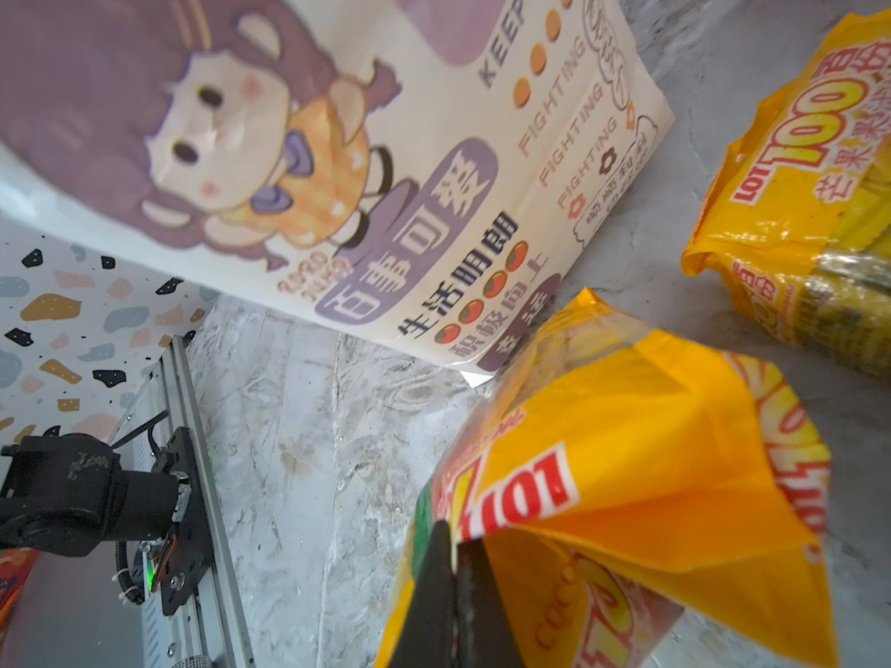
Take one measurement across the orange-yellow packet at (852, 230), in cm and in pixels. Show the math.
True size ≈ 15.0 cm
Opposite edges: (852, 15), (852, 366)
Size in pixels = 366 - 15 = 351 px
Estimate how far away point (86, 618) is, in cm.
48.8
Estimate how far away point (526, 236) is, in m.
0.201
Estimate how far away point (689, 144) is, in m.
0.254
